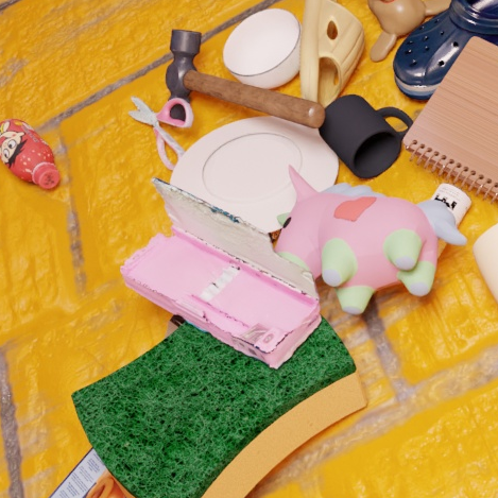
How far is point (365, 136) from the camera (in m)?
1.13
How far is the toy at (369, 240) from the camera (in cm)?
102.4
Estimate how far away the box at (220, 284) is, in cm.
99.7
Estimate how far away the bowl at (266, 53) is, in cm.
130.0
